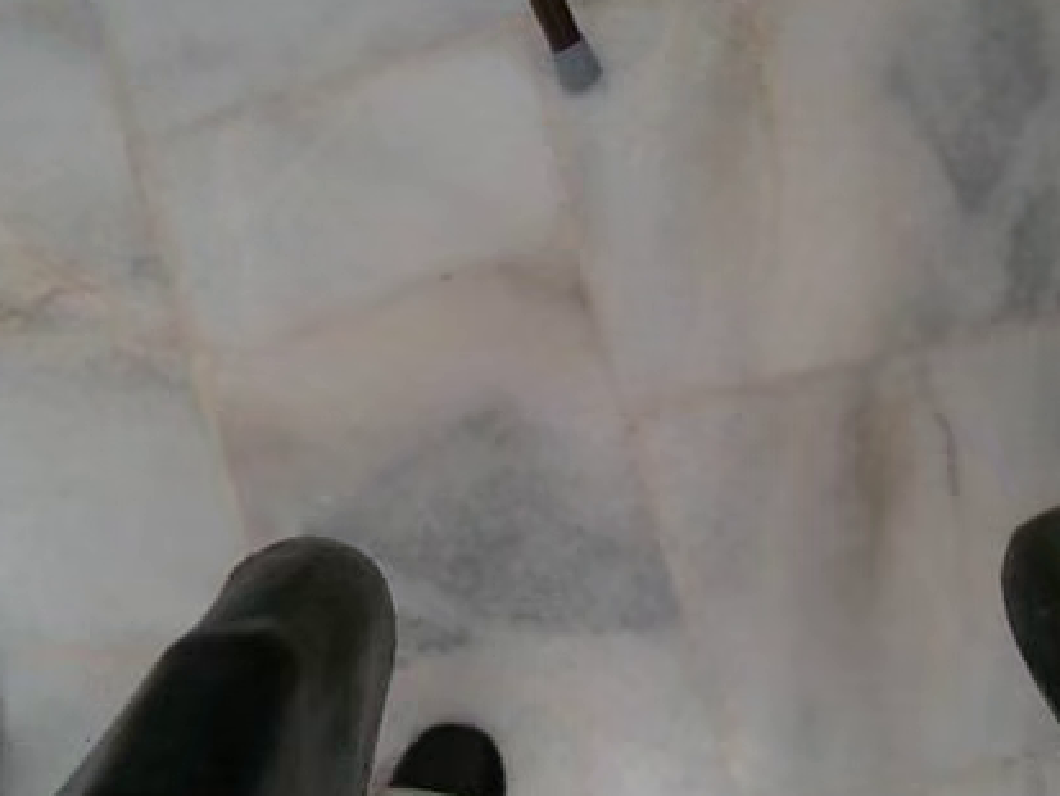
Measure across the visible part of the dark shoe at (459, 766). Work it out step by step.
Actual size ≈ 5.9 cm
Opposite edges: (410, 749), (504, 783)
Size in pixels = √((504 − 410)² + (783 − 749)²) = 100 px
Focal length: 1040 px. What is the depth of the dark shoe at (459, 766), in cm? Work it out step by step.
Distance = focal length × actual size / size in pixels = 1040 × 5.9 / 100 = 61.4 cm
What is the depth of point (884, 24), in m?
0.696
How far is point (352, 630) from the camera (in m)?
0.089
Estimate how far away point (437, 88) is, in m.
0.669
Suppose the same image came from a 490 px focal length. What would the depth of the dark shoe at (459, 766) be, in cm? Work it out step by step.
Distance = focal length × actual size / size in pixels = 490 × 5.9 / 100 = 28.9 cm
